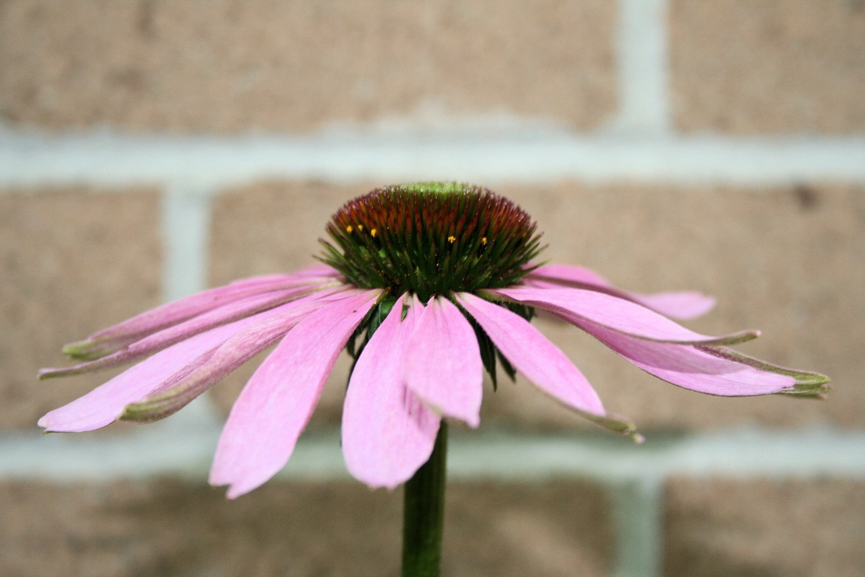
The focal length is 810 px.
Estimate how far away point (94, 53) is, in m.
0.182
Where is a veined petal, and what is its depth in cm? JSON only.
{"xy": [187, 329], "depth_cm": 10.3}
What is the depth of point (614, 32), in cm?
18.4
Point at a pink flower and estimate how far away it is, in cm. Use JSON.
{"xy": [408, 335], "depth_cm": 9.3}
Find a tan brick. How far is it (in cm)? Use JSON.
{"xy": [638, 250], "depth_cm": 18.3}
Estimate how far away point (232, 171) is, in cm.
18.4
